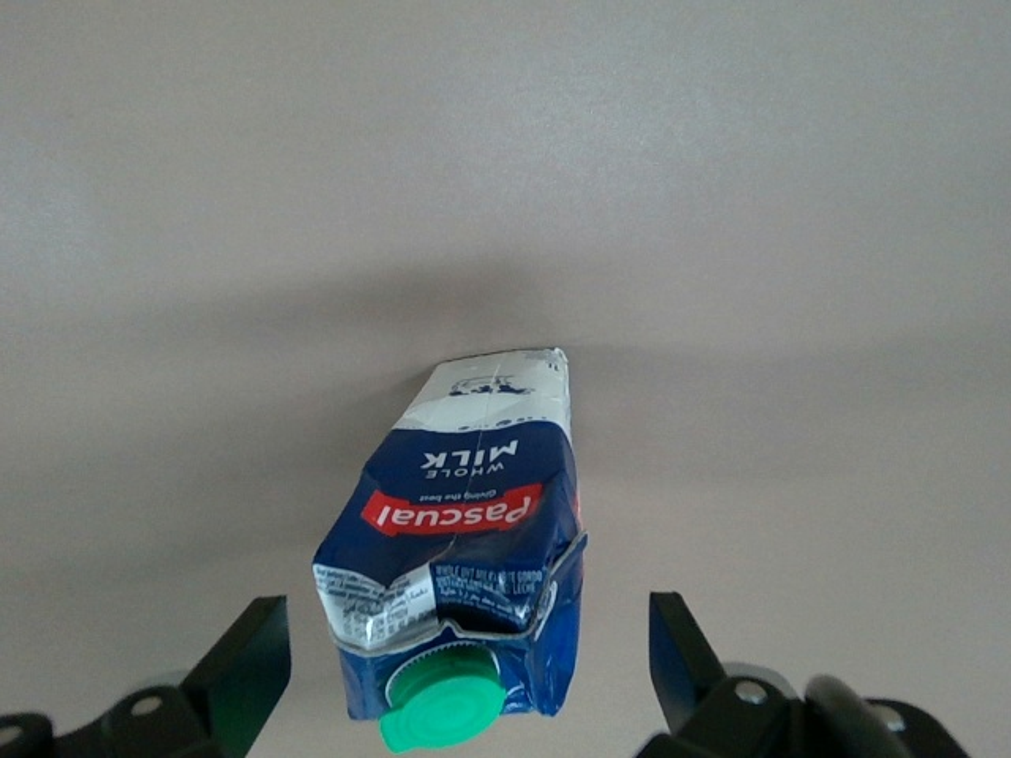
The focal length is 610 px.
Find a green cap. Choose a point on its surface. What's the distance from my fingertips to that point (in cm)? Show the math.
Where the fingertips would meet: pixel (469, 604), depth: about 16.4 cm
Green cap: pixel (447, 695), depth: about 16.5 cm
Ahead = object depth - fingertip depth = 16.5 - 16.4 = 0.1 cm
Right of the fingertips: about -0.6 cm
Down from the fingertips: about 2.6 cm
Straight-line distance = sqrt(ahead^2 + right^2 + down^2) = sqrt(0.1^2 + (-0.6)^2 + 2.6^2) = 2.7 cm
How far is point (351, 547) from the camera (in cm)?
17.0
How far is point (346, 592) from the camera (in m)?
0.16
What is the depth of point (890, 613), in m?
0.41
